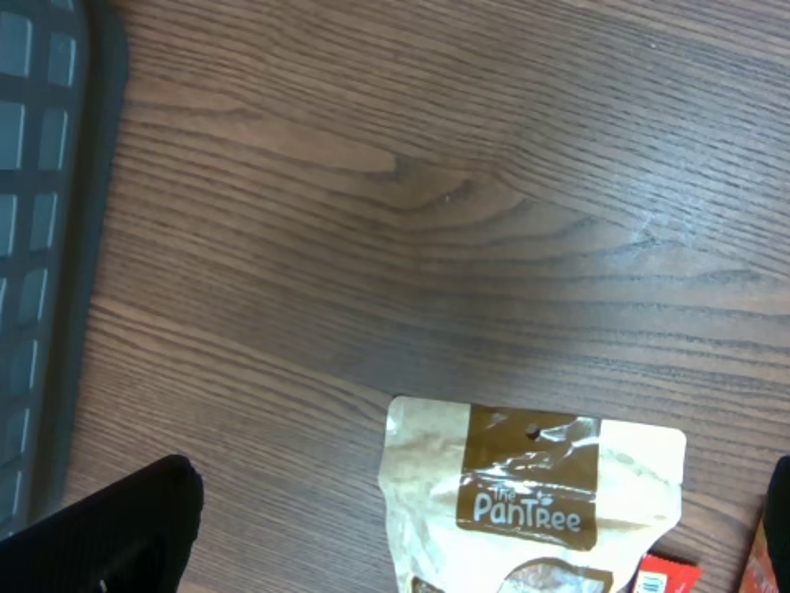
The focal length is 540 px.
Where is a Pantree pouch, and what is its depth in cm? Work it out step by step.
Pixel: (532, 494)
Opposite edges: (384, 492), (675, 523)
Apparent size = √((675 − 384)² + (523 − 492)²) = 293 px
Real size ≈ 15.3 cm
Distance from the camera = focal length × real size ÷ apparent size = 540 × 15.3 ÷ 293 = 28.2 cm
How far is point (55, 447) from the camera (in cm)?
30.5
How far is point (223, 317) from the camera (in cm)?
29.3
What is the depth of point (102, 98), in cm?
26.4
